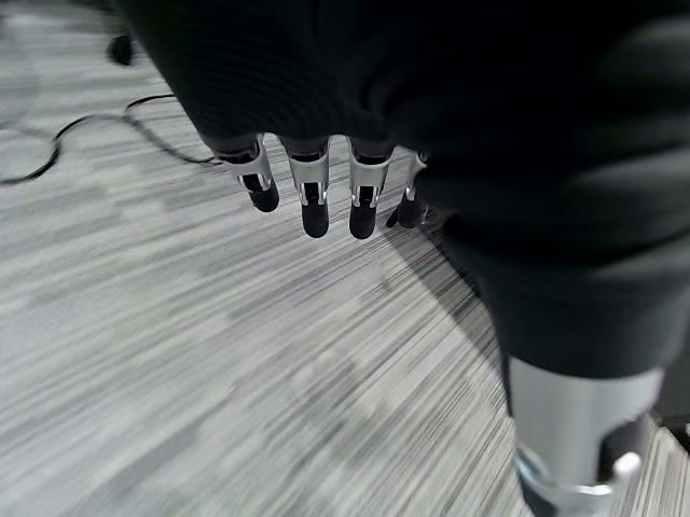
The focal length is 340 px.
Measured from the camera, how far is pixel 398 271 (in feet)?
2.932

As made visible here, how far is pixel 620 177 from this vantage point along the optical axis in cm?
4.8

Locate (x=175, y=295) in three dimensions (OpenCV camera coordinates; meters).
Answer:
(-0.335, 0.034, 0.645)

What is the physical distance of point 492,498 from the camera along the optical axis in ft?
2.297

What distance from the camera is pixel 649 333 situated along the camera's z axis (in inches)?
2.46

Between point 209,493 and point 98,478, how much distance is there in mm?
156

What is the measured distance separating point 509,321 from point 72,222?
797 mm

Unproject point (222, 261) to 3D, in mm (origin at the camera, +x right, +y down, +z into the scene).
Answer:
(-272, -35, 715)

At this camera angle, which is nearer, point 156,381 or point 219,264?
point 156,381

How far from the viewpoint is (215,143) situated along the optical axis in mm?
99

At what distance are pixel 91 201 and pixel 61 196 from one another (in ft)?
0.155

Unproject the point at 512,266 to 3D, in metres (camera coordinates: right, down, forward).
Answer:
(0.030, -0.002, 0.063)

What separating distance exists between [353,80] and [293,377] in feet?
2.137

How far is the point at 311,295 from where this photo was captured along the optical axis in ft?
2.492

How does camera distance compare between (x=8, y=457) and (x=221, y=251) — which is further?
(x=221, y=251)

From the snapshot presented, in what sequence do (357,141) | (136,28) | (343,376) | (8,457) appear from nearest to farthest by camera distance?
(136,28), (357,141), (8,457), (343,376)

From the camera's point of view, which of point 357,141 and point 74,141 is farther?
point 74,141

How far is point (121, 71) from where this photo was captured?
84.2 centimetres

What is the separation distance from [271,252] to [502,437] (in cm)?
68.2

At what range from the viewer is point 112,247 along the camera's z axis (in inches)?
25.26

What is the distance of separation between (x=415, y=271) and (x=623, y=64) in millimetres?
887

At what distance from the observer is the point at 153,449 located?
0.524 m

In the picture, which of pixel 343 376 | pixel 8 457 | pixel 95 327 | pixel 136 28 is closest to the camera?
pixel 136 28
